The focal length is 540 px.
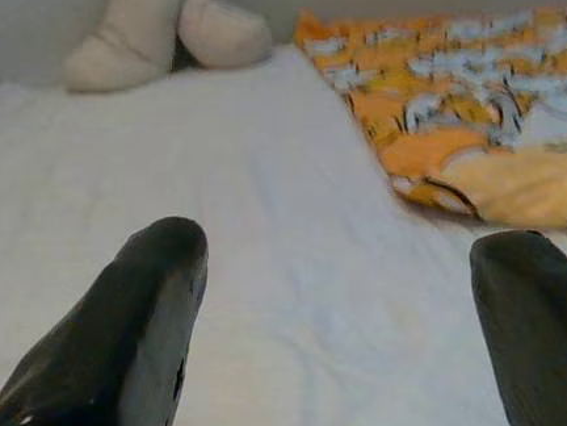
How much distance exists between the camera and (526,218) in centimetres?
48.0

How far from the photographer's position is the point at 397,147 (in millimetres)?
659

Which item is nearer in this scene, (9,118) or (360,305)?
(360,305)

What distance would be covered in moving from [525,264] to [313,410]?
30.0cm

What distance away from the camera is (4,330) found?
471 millimetres

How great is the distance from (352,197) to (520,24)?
82.9 cm

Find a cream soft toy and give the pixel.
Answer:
(155, 13)

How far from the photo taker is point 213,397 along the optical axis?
0.378 metres

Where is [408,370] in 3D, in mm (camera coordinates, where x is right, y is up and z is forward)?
(87, -109, 373)

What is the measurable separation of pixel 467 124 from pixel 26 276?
0.548 metres

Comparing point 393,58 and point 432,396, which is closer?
point 432,396

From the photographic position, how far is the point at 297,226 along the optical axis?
0.551 metres

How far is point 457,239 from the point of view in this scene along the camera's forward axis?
0.484 m

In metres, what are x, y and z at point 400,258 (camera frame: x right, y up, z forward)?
(0.105, -0.040, 0.477)

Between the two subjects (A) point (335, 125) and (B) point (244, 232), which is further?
(A) point (335, 125)

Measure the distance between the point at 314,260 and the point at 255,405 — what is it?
16.1 cm

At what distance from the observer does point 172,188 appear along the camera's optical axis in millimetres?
672

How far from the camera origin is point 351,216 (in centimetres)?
55.2
